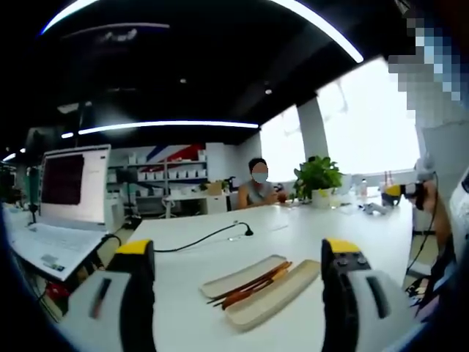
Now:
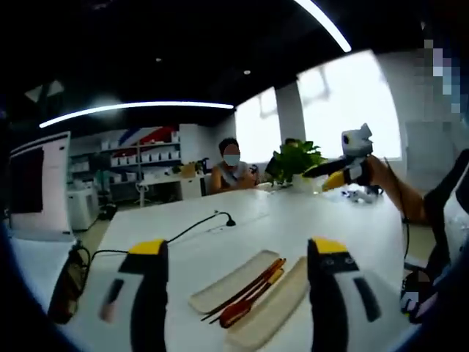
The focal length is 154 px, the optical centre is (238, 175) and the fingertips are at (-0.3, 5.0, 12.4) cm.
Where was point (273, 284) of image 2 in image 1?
[275, 280]
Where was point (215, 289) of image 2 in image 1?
[225, 280]
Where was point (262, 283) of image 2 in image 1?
[267, 279]
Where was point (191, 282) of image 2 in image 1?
[204, 275]
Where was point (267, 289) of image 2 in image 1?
[270, 283]
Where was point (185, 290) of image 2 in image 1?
[198, 280]
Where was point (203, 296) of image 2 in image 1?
[214, 285]
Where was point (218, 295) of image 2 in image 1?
[226, 285]
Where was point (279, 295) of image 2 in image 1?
[278, 288]
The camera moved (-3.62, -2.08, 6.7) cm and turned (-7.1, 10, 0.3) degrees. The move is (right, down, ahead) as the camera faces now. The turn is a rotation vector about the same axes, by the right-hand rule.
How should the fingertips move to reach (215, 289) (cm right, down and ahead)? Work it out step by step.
Same point in image 1: (225, 280)
Lens distortion: too large to triangulate
Estimated depth ≈ 24.2 cm
Right of the camera ≈ -4.6 cm
Down from the camera ≈ 22.7 cm
From the fingertips = (right, down, depth) − fingertips = (-4.6, 22.7, 24.2) − (-0.3, 5.0, 12.4) = (-4.3, 17.7, 11.8) cm
If I closed now, would that point be between the fingertips? no
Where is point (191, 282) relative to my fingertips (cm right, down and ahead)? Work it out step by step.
Same point in image 1: (204, 275)
Lens distortion: too large to triangulate
Estimated depth ≈ 26.0 cm
Right of the camera ≈ -10.2 cm
Down from the camera ≈ 23.1 cm
From the fingertips = (right, down, depth) − fingertips = (-10.2, 23.1, 26.0) − (-0.3, 5.0, 12.4) = (-9.9, 18.1, 13.6) cm
If I closed now, would that point be between the fingertips? no
